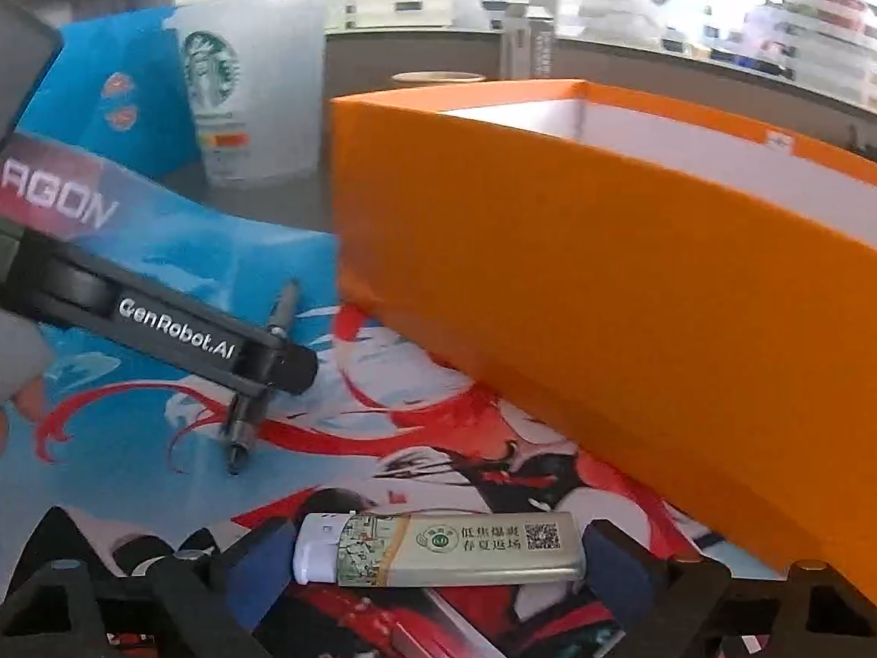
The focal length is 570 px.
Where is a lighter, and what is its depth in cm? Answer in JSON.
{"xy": [442, 549], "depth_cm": 13.9}
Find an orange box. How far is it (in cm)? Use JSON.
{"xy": [685, 316], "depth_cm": 13.6}
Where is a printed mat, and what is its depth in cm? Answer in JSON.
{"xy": [381, 422], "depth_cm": 20.8}
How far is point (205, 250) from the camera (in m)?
0.342
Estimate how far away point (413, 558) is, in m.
0.138
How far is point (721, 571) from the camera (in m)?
0.084
